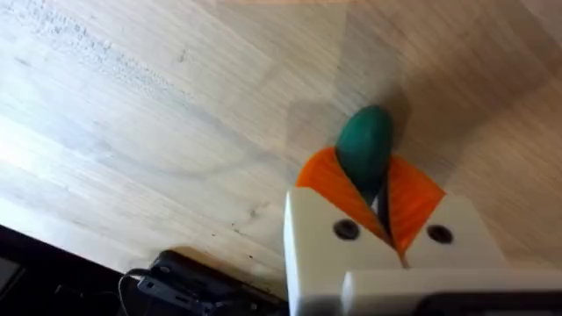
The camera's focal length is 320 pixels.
Q: Quick one: depth of the dark green toy vegetable at [364, 147]?
A) 10 cm
B) 17 cm
A: B) 17 cm
Q: Quick sanity check: the surface at [99, 198] more than 38 cm out from the camera?
A) Yes
B) No
A: B) No
Q: distance from camera to the surface at [393, 140]?
A) 39 cm
B) 78 cm
C) 19 cm
D) 10 cm
A: C) 19 cm
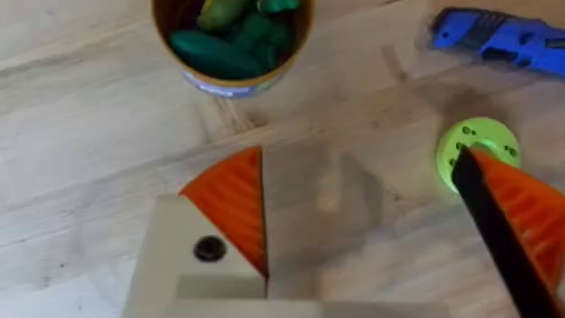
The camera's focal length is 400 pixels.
Q: Quick one: depth of the dark vegetable at [215, 52]?
A) 37 cm
B) 20 cm
A: A) 37 cm
Q: Quick sanity check: the surface at [468, 77] more than 100 cm out from the camera?
A) Yes
B) No
A: B) No
Q: distance from camera to the surface at [467, 2]?
A) 48 cm
B) 106 cm
A: A) 48 cm
